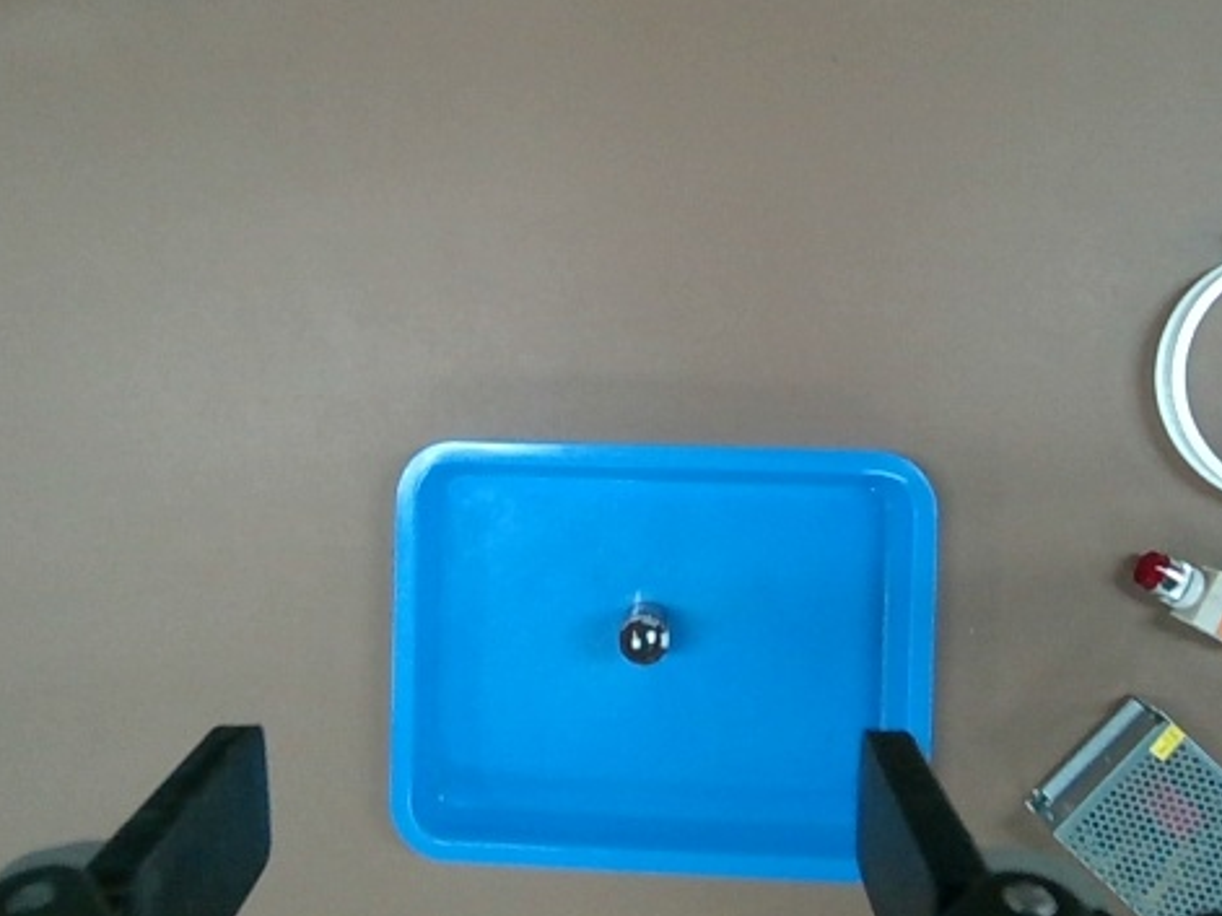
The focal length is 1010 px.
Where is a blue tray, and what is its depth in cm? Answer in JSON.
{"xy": [546, 751], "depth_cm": 65.1}
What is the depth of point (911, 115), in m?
0.645
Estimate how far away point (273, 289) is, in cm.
66.4
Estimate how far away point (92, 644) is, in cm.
66.8
